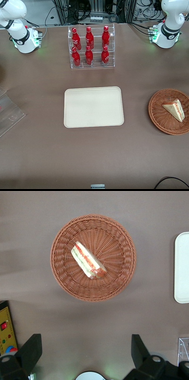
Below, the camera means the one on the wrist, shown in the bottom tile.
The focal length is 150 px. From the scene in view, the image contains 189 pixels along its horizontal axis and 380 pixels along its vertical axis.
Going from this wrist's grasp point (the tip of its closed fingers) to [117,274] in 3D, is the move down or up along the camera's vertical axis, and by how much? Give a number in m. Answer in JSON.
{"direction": "up", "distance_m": 0.093}

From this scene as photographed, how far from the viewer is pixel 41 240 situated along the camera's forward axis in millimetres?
571

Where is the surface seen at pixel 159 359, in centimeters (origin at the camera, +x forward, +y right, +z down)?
(10.0, 4.4, 5.0)

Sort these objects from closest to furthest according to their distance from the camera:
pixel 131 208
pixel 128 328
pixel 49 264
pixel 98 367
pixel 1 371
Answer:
1. pixel 1 371
2. pixel 131 208
3. pixel 49 264
4. pixel 128 328
5. pixel 98 367

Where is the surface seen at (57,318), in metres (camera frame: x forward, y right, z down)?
(0.639, -0.151, 0.139)

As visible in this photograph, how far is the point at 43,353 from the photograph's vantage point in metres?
0.68

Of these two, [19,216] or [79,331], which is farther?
[79,331]

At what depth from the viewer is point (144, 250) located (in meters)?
0.56

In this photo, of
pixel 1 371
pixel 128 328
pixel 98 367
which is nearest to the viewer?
pixel 1 371

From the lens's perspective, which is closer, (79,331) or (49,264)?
(49,264)

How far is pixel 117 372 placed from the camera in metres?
0.68

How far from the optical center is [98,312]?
0.62 m

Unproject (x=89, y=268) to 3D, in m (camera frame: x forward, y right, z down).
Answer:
(0.460, -0.014, -0.050)

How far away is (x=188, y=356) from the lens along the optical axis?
64.2 cm

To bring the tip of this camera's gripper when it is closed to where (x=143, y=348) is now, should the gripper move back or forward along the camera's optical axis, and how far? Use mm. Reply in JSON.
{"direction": "back", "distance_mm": 45}

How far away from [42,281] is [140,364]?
1.818ft

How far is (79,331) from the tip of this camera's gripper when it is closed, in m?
0.51

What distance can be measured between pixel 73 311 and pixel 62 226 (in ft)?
1.08

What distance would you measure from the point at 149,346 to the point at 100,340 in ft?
0.69

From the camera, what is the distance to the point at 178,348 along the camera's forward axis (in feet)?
2.09

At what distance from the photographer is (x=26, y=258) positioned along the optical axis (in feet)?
1.93

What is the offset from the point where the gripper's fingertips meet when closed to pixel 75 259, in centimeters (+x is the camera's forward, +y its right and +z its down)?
(34.9, -5.5, -14.0)

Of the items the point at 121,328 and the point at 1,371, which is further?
the point at 121,328

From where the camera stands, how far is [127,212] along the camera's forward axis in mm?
531

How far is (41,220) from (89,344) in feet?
1.73

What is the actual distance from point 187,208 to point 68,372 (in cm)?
82.1

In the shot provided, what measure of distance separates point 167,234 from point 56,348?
64.2cm
